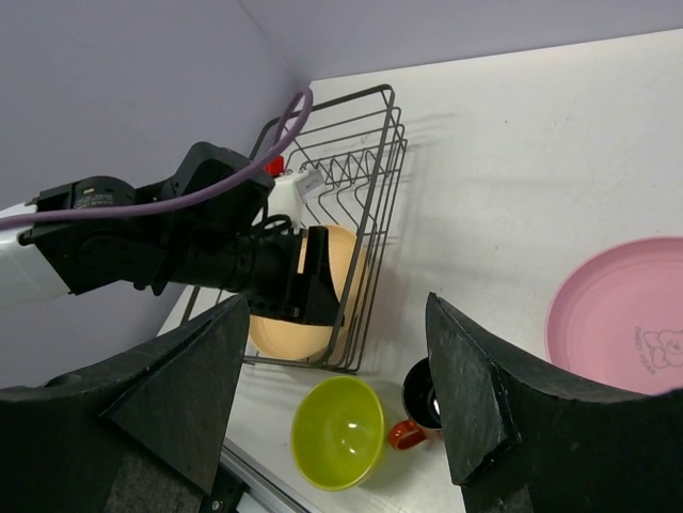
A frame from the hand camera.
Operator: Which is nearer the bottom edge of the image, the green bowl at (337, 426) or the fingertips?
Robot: the green bowl at (337, 426)
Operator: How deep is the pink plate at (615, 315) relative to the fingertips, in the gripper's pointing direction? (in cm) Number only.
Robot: 13.1
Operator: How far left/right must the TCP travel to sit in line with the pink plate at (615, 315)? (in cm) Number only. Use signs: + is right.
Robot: +25.9
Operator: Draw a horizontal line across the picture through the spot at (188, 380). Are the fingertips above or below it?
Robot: above
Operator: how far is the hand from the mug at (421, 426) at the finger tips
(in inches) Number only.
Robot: 11.1
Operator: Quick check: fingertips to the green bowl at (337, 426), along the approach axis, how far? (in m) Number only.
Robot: 0.070
